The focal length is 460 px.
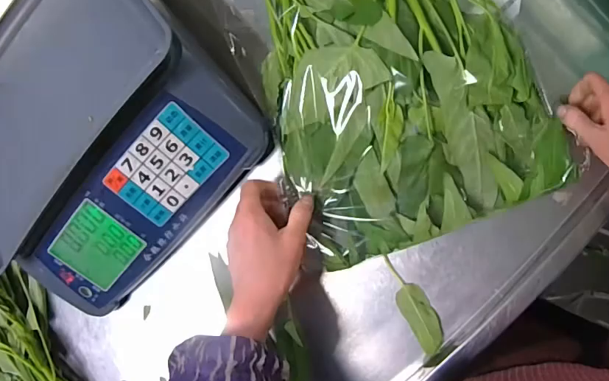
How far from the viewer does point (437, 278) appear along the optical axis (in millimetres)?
439

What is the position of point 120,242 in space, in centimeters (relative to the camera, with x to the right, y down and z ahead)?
(-20.1, 5.5, 46.4)

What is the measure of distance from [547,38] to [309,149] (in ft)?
1.436

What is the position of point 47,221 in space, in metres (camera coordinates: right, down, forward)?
(-0.272, 0.031, 0.423)

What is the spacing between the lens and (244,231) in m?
0.398

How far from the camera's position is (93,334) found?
0.531 metres

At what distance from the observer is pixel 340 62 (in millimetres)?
397

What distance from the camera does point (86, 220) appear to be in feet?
1.460

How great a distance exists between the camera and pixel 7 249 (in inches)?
16.20

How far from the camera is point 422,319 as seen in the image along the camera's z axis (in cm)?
42.9

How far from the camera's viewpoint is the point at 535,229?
0.417 meters

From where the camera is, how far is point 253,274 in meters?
0.376

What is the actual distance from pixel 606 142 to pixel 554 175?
62 millimetres

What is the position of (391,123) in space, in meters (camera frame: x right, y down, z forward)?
(0.077, -0.060, 0.397)
